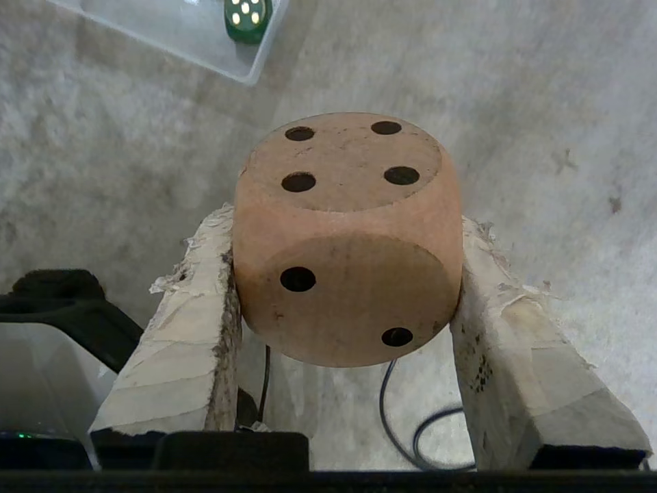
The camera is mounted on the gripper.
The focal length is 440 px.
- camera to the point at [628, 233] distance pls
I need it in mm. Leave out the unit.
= 573
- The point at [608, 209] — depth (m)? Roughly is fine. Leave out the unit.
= 0.57
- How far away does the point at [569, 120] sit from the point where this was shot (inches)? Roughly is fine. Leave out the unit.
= 22
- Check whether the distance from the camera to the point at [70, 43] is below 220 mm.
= No
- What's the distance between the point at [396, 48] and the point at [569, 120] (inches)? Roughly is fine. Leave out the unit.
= 9
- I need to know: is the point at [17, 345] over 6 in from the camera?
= Yes
